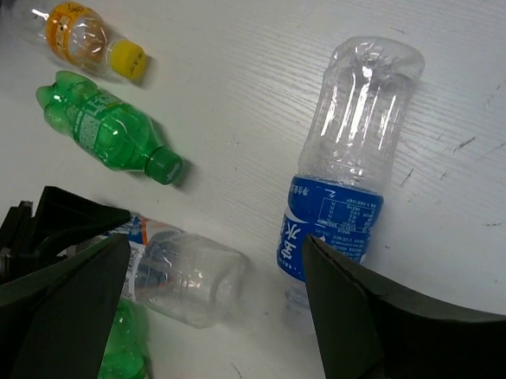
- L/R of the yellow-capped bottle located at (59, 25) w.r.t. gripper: left
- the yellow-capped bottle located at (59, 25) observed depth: 0.314 meters
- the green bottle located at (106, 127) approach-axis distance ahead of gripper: 0.157 meters
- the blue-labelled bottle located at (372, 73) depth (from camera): 0.237 meters
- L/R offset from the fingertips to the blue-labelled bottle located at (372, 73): right by 0.106 meters
